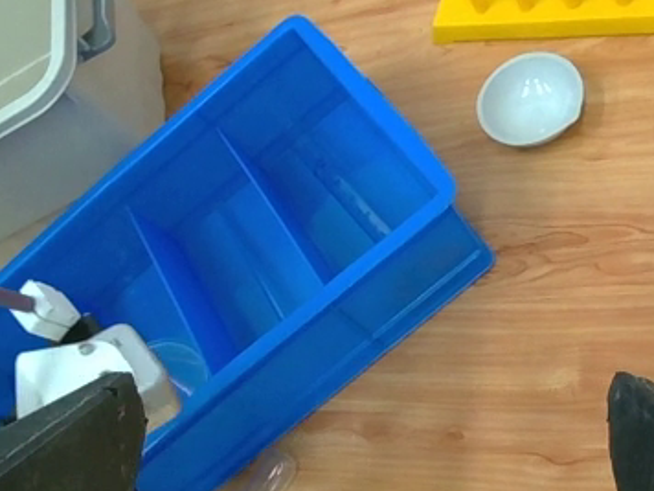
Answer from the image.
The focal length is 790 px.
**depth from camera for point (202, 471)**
about 46.5 centimetres

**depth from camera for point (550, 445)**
about 40.1 centimetres

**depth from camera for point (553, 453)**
about 39.9 centimetres

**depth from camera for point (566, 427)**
about 40.2 centimetres

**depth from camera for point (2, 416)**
about 55.3 centimetres

